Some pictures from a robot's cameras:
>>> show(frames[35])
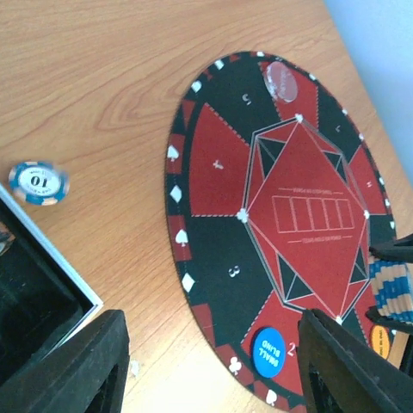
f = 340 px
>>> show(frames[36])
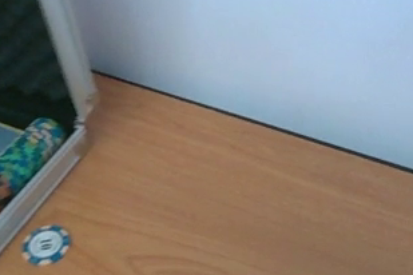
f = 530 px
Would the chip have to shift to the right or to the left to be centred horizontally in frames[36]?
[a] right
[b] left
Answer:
a
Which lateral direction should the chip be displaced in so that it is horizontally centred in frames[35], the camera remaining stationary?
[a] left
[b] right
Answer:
b
